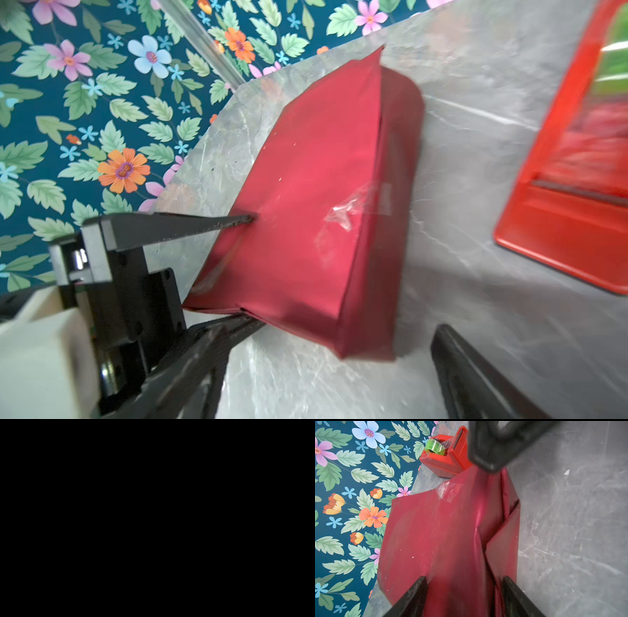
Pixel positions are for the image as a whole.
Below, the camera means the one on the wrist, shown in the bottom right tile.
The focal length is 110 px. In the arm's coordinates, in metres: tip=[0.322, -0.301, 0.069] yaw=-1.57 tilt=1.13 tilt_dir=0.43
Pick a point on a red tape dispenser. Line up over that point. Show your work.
Red tape dispenser: at (450, 461)
Spot straight below the gripper: (464, 583)
Gap right in the image ~ -0.030 m
Gap up in the image ~ 0.179 m
Image right, in the arm's axes = (cos(yaw), sin(yaw)) = (cos(-1.57), sin(-1.57)) = (0.001, -1.000)
Image up, in the arm's axes = (-sin(yaw), cos(yaw)) = (1.000, 0.001)
Move = gap right * image right + gap up * image up = -0.030 * (0.001, -1.000) + 0.179 * (1.000, 0.001) = (0.179, 0.030) m
New position = tip + move = (0.322, -0.301) + (0.179, 0.030) = (0.501, -0.271) m
Distance to move = sqrt(0.179**2 + 0.030**2) = 0.181 m
Lined up already (within 0.02 m)? 0.181 >= 0.02, so no
